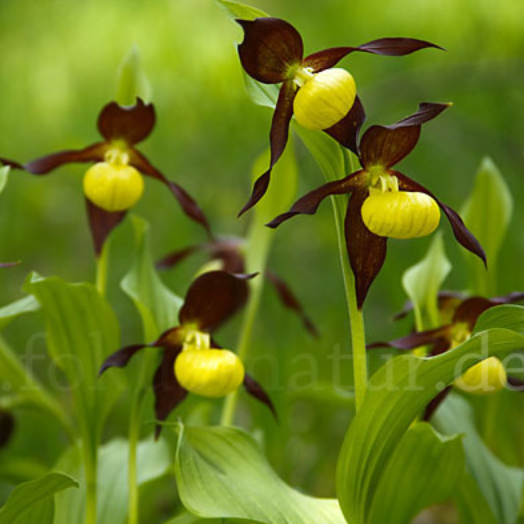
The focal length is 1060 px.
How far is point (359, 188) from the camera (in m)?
0.418
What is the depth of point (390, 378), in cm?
40.9
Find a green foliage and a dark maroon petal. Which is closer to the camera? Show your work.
Green foliage: at (488, 222), depth ≈ 53.0 cm
Dark maroon petal: at (368, 48), depth ≈ 39.5 cm
Depths: 39.5 < 53.0
Closer to the camera: dark maroon petal
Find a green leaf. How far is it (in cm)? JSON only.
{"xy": [80, 346], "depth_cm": 47.5}
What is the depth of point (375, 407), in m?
0.415
